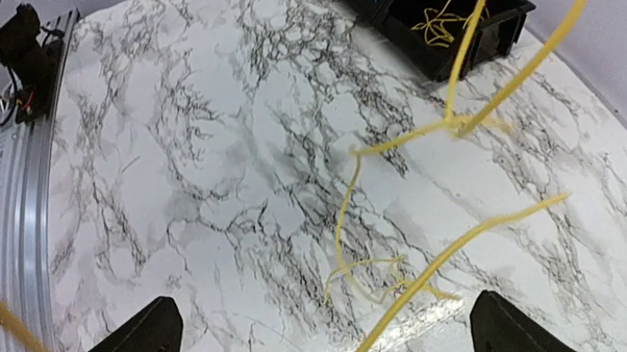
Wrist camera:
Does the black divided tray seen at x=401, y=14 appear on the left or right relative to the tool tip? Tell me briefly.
Right, I think.
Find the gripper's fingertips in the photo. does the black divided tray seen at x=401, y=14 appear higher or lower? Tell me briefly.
In the photo, the black divided tray seen at x=401, y=14 appears higher than the gripper's fingertips.
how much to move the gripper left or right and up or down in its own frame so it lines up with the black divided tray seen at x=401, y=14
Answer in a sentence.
It's 10.3cm right and 3.9cm up.
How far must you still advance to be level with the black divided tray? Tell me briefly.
Looks like 41.5cm.
